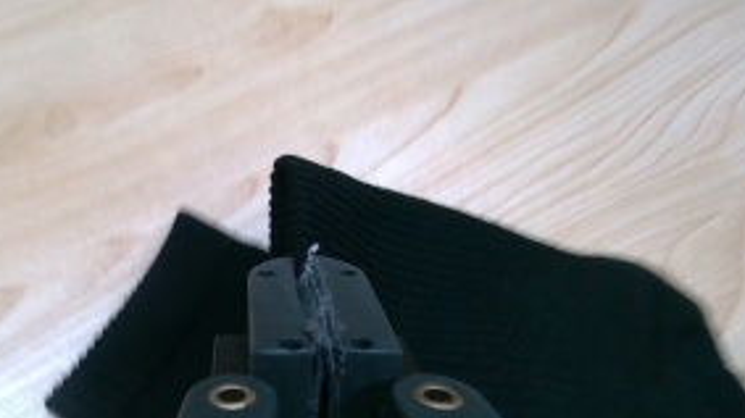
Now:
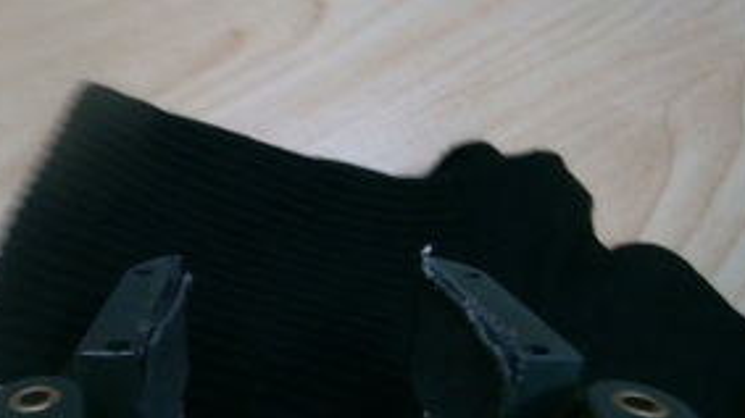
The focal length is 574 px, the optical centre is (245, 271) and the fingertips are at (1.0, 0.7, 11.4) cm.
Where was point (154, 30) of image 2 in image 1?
[177, 178]
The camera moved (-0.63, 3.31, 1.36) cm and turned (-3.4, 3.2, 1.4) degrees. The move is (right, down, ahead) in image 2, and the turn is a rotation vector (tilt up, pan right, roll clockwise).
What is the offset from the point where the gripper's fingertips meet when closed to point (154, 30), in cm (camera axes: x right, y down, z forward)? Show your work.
In image 1: (177, 178)
Lens distortion: small
With the camera's turn undone = (177, 178) rotated by (3.4, -3.2, -1.4) degrees = (141, 144)
Shift in y = 144 - 30 = 114 px
Pixels from centre = 144 - 271 = -127 px
Depth = (focal length × move down - pixels from centre × move ahead) / shift = (574 × 3.31 - (-127) × 1.36) / 114 = (1899.94 - (-172.72)) / 114 = 2072.66 / 114 = 18.2 cm
Right of the camera = (x - centre x) × depth / focal length = (154 - 245) × 18.2 / 574 = -2.9 cm
Down from the camera = (y - centre y) × depth / focal length = (30 - 271) × 18.2 / 574 = -7.6 cm
Offset = (right, down, depth) - fingertips = (-2.9, -7.6, 18.2) - (1.0, 0.7, 11.4) = (-3.9, -8.3, 6.8) cm
Would closing now pinch that exact spot? no
